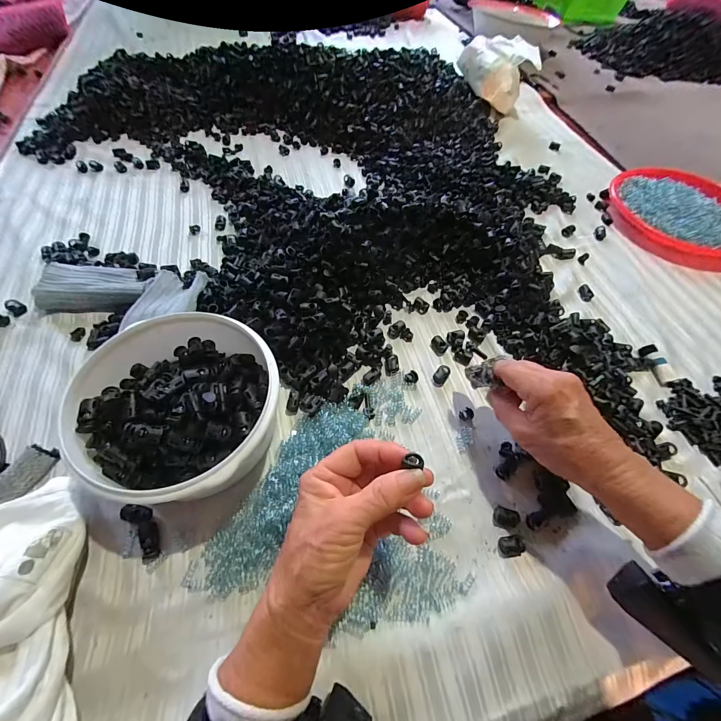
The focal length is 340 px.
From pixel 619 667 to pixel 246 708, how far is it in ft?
0.849

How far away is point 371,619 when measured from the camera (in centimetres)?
26.0

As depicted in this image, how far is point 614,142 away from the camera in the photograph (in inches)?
26.63

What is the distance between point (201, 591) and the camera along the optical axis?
268mm

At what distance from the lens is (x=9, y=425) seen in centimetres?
33.4

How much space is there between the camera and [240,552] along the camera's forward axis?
0.278 meters

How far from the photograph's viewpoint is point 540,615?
0.858 ft

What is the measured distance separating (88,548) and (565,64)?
129.6 cm

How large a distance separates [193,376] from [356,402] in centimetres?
15.4

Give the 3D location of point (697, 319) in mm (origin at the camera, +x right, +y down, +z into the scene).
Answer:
(433, -52, 438)

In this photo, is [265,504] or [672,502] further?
[265,504]

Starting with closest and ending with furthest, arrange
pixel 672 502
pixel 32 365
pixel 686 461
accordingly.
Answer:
1. pixel 672 502
2. pixel 686 461
3. pixel 32 365

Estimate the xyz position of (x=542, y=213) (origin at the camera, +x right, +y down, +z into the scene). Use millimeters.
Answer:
(291, -235, 543)

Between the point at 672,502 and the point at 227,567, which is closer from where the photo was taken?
the point at 672,502

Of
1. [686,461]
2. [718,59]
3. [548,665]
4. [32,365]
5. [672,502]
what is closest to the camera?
[672,502]

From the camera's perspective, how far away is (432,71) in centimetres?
67.2

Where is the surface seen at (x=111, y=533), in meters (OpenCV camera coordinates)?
(-0.209, 0.145, 0.286)

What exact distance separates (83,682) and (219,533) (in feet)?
0.385

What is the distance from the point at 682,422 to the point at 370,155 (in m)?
0.573

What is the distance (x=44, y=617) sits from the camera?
0.742ft

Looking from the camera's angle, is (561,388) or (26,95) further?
(26,95)

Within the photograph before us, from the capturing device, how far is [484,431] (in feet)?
1.144

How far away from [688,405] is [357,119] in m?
0.649
